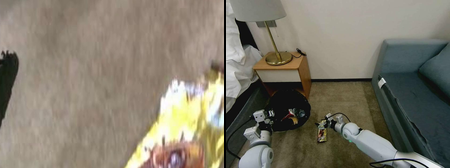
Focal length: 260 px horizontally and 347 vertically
How far does the camera sit from the candy-bar wrapper at pixel (171, 165)?
A) 25.6 cm
B) 14.0 cm
=> A
How far does the camera sit from point (74, 90)?
A) 16.1 cm
B) 32.3 cm
=> B
How far does the camera sit from point (110, 124)?
A) 117.2 cm
B) 58.5 cm
C) 29.3 cm
=> C
How far does the camera sit from point (42, 26)?
A) 38.2 cm
B) 88.3 cm
C) 25.1 cm
D) 58.1 cm
=> A
